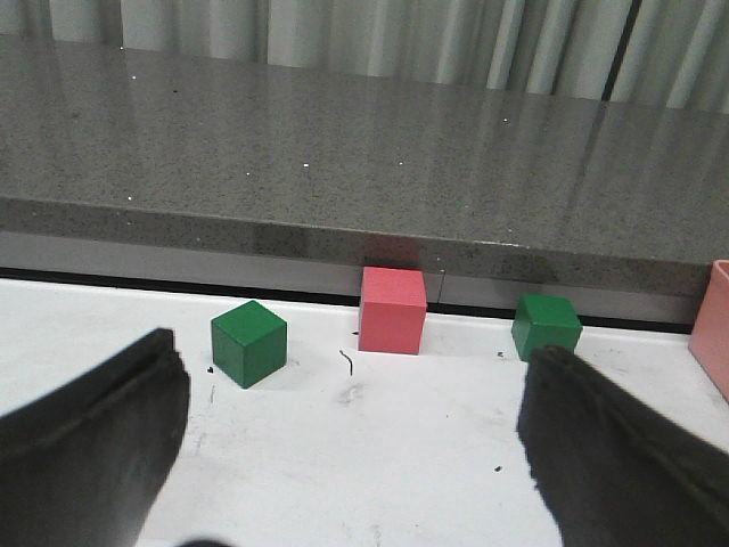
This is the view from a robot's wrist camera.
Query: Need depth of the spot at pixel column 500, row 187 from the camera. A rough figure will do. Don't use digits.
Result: Six hundred eighty-two millimetres
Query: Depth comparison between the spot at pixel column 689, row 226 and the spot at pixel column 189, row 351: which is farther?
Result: The spot at pixel column 689, row 226
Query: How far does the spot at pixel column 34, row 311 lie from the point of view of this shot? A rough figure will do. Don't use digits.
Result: Five hundred forty-four millimetres
